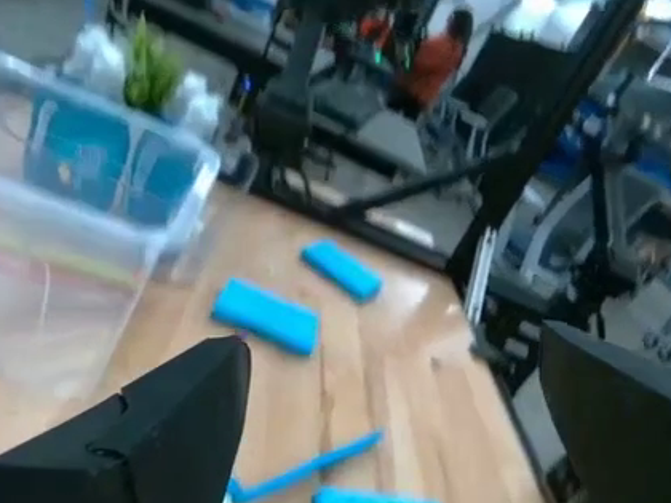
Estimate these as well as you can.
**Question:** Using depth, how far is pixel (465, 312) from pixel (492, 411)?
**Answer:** 8.6 inches

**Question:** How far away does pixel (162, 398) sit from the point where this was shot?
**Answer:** 2.9 inches

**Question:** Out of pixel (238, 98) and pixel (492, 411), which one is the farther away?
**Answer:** Pixel (238, 98)

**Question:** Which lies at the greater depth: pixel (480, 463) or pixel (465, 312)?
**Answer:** Pixel (465, 312)

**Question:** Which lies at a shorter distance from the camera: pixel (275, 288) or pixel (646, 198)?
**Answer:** Pixel (275, 288)

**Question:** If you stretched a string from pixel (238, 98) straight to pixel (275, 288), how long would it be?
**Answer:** 27.2 inches

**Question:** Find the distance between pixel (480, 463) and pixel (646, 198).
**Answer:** 96.9 inches

